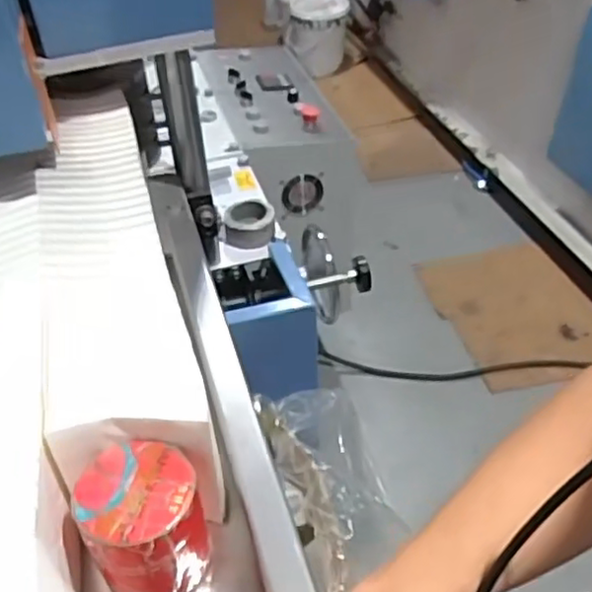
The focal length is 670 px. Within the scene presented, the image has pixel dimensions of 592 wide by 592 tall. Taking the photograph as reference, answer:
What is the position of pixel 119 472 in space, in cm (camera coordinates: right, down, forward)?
(-12.5, 12.5, 45.5)

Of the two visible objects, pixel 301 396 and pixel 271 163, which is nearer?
pixel 301 396

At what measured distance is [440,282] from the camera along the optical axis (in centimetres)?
190.7

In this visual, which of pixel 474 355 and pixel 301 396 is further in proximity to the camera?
pixel 474 355

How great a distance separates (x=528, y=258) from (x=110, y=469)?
1700mm

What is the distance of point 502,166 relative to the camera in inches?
90.74

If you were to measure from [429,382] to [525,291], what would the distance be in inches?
15.65

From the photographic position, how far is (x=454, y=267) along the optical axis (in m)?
1.944

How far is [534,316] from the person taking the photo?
182.3 cm

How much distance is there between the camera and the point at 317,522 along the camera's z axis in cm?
75.9

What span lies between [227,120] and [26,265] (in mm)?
724

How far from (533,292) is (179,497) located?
160.3cm

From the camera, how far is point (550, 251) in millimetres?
2037

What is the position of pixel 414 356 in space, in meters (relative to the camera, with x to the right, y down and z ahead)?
(0.305, 0.160, 1.749)

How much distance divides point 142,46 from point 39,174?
18.1 cm

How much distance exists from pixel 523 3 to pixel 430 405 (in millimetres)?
1222

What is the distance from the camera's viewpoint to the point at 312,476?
780mm

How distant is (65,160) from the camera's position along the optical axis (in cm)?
74.0

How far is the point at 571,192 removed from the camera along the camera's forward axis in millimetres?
2082

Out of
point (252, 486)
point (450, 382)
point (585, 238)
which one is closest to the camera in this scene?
point (252, 486)

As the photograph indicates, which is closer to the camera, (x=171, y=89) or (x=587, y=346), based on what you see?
(x=171, y=89)

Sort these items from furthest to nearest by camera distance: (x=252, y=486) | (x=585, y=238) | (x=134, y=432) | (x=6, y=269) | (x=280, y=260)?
(x=585, y=238)
(x=280, y=260)
(x=6, y=269)
(x=252, y=486)
(x=134, y=432)

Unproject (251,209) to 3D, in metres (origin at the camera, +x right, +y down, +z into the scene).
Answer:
(-0.071, -0.132, 1.049)
